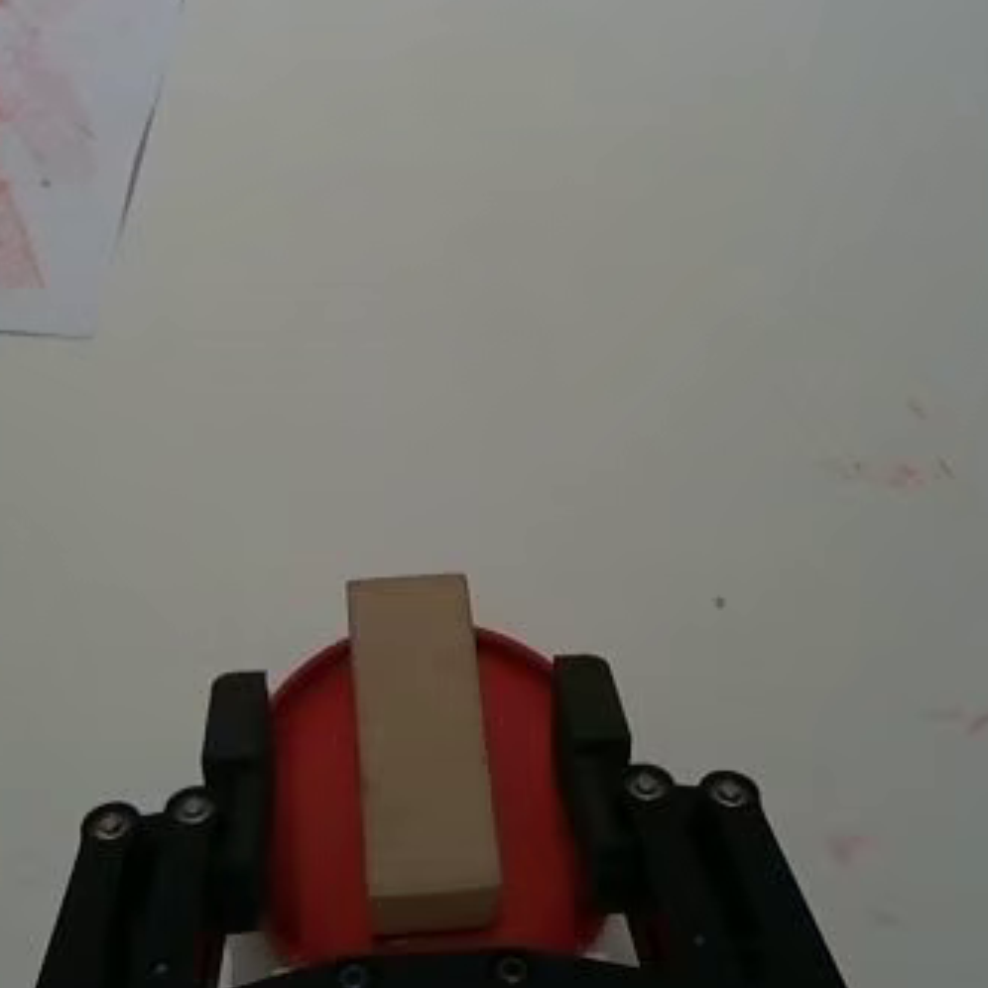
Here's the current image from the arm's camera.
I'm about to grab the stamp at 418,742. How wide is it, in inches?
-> 0.6 in
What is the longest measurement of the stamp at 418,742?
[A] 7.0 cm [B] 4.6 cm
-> [B] 4.6 cm
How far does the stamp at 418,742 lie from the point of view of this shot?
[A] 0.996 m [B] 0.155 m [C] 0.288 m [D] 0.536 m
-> [B] 0.155 m
